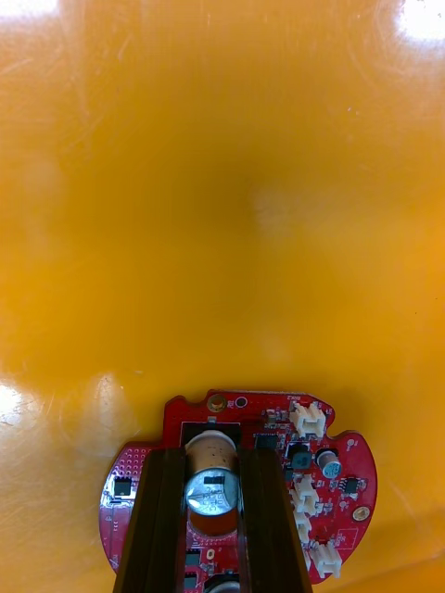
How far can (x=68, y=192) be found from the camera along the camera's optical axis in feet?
0.27

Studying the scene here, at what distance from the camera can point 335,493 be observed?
13.2 centimetres

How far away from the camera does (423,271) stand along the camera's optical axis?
0.386 feet

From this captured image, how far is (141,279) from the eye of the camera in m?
0.10

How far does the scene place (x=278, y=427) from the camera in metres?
0.12

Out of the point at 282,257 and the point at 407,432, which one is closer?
the point at 282,257

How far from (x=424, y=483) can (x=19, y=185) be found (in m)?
0.20

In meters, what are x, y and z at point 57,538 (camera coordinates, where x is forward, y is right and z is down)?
(0.123, -0.053, 0.086)

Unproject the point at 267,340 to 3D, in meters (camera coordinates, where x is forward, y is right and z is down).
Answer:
(0.113, 0.017, 0.016)

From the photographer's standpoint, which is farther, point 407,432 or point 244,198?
point 407,432

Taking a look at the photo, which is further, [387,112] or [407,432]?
[407,432]

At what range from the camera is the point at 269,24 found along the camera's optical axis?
7.9 cm

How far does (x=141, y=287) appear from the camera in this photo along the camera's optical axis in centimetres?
9.6

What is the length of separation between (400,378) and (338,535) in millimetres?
65

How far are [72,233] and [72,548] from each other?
0.11m

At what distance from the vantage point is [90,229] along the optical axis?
87 mm

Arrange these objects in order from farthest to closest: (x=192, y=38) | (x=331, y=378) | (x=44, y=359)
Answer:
(x=331, y=378) > (x=44, y=359) > (x=192, y=38)

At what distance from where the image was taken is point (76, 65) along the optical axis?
0.07 metres

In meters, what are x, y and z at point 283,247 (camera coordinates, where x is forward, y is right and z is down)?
(0.102, 0.019, -0.011)

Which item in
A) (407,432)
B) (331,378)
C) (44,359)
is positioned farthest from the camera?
(407,432)

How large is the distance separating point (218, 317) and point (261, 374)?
0.088ft

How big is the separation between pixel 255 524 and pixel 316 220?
3.01 inches

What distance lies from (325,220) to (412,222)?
0.03 metres
